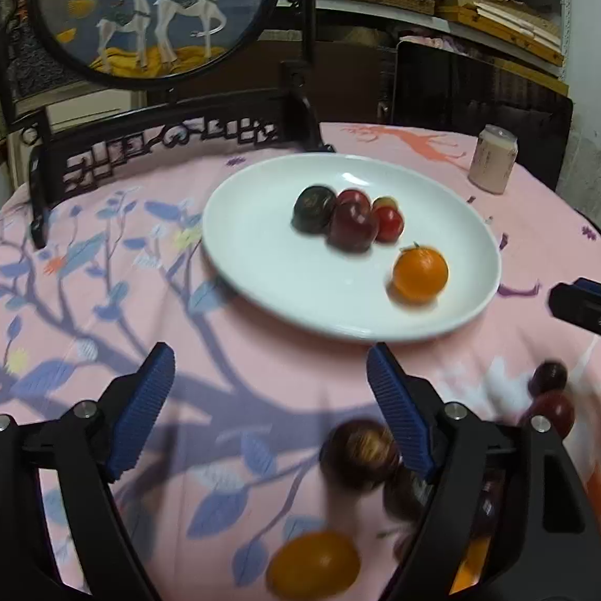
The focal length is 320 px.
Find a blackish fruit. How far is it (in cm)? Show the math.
Location: (313, 209)
Opposite edges: (306, 234), (320, 185)
Apparent span = √((320 − 306)² + (234 − 185)²) = 51 px
True span ≈ 4.5 cm
Depth = focal length × true span ÷ apparent span = 320 × 4.5 ÷ 51 = 28.2 cm
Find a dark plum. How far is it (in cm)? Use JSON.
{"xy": [361, 453], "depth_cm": 12.9}
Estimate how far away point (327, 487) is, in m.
0.13
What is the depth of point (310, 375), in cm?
18.4
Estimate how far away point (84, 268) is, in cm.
25.4
